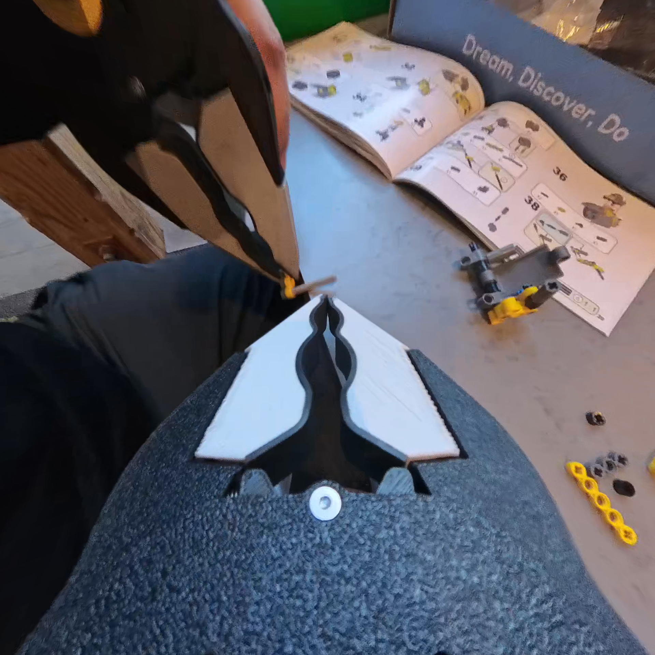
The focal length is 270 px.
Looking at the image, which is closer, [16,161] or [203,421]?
[203,421]

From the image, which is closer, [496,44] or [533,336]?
[533,336]

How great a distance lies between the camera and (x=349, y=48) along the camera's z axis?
273 mm

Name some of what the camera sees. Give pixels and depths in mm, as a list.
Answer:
- open instruction booklet (495,159): 212 mm
- axle (317,285): 187 mm
- yellow holed beam (600,501): 144 mm
- grey-and-yellow partial model (510,279): 184 mm
- grey table (389,231): 204 mm
- grey box (531,63): 214 mm

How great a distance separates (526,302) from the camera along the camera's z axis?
165mm

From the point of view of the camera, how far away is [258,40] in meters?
0.119

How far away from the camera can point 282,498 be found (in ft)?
0.171

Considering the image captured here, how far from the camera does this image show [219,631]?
0.038 m

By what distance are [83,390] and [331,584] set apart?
23.5 cm

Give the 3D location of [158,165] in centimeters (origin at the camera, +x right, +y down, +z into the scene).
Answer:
(-8.2, -7.8, 13.2)

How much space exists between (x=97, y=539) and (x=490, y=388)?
18.0 centimetres

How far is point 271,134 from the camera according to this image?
12.0 cm

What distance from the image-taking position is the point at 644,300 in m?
0.187

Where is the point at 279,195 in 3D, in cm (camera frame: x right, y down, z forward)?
(-2.4, -6.7, 14.0)

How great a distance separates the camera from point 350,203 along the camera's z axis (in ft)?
0.696

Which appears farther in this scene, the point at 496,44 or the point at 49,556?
the point at 496,44

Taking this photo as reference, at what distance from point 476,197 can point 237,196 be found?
16.9 centimetres

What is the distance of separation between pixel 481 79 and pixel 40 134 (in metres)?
0.345
